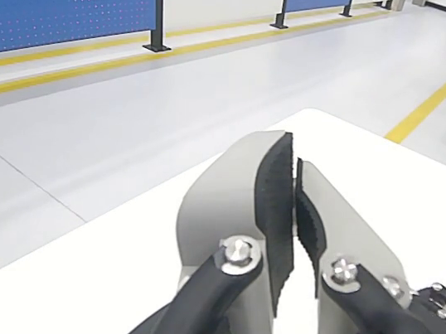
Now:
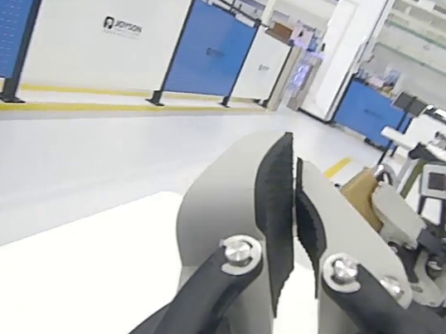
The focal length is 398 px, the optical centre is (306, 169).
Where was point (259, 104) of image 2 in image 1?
[381, 6]
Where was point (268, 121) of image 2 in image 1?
[391, 25]
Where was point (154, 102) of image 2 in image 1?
[278, 26]
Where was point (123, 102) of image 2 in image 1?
[251, 31]
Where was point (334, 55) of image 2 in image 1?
out of view
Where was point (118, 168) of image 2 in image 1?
[258, 95]
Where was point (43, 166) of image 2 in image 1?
[197, 103]
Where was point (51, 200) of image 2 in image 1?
[209, 132]
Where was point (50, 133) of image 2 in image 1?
[197, 73]
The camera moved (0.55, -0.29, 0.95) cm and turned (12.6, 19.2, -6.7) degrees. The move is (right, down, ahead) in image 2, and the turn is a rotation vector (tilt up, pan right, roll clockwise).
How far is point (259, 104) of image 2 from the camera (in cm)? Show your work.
In image 1: (381, 6)
Lens distortion: small
Corrected for the turn = (381, 6) rotated by (-12.6, -19.2, 6.7) degrees = (258, 104)
Shift in x = 258 − 259 = -1 px, too small to triangulate
Depth ≈ 572.4 cm
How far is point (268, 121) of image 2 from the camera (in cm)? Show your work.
In image 1: (391, 25)
Lens distortion: small
Corrected for the turn = (391, 25) rotated by (-12.6, -19.2, 6.7) degrees = (265, 123)
Shift in x = 265 − 268 = -3 px, too small to triangulate
Depth ≈ 498.8 cm
